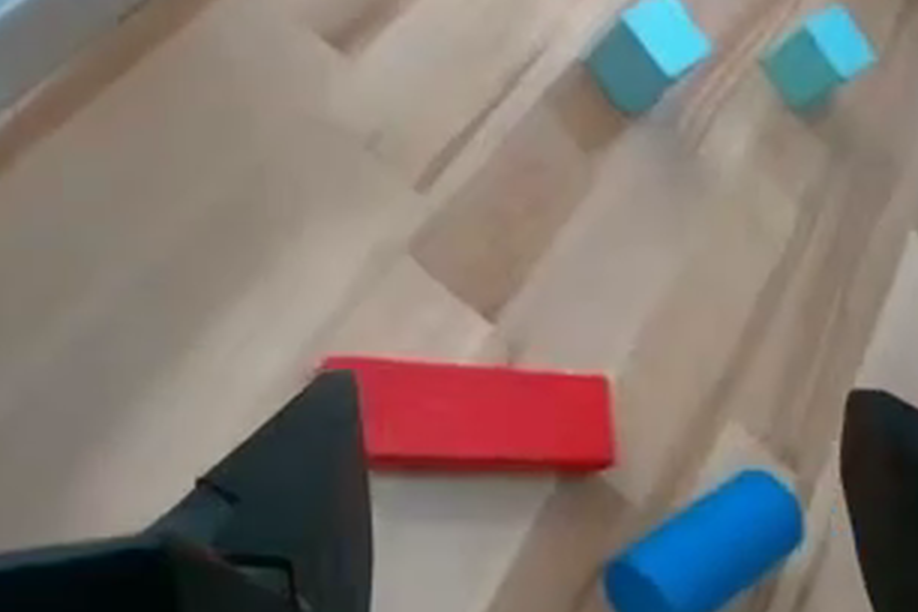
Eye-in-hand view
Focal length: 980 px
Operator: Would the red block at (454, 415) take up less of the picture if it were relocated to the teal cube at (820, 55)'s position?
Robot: yes
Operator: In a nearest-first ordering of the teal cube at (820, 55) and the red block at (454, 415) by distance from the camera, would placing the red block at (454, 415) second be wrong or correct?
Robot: wrong
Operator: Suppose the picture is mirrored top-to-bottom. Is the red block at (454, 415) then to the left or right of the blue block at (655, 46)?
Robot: left
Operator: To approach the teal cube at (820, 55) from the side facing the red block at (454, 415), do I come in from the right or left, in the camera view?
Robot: left
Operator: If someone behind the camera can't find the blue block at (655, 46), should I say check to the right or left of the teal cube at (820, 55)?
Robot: left
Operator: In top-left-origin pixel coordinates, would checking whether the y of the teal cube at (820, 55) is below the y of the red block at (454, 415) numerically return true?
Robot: yes
